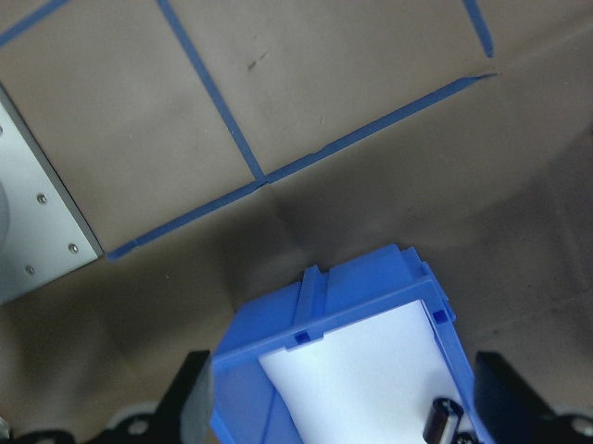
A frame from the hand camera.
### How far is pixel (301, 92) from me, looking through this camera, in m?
0.398 meters

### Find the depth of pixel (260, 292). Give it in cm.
45.0 centimeters

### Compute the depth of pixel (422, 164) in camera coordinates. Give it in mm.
403 millimeters

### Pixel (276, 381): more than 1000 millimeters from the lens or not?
Nope

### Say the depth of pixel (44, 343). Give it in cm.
49.3 centimeters

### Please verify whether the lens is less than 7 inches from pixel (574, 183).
Nope

